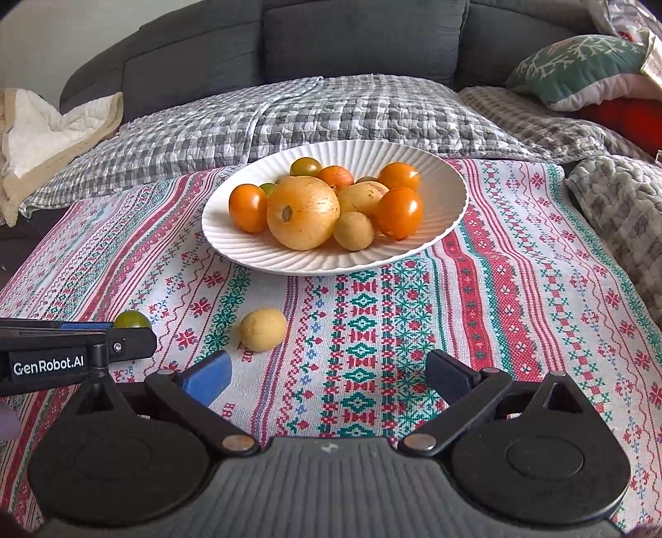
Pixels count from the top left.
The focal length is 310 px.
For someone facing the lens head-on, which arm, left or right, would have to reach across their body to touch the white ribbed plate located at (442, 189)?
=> Right.
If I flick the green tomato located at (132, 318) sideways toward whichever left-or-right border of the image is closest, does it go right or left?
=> Left.
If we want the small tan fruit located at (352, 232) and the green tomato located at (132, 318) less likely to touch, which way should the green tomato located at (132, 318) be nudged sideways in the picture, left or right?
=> Left.
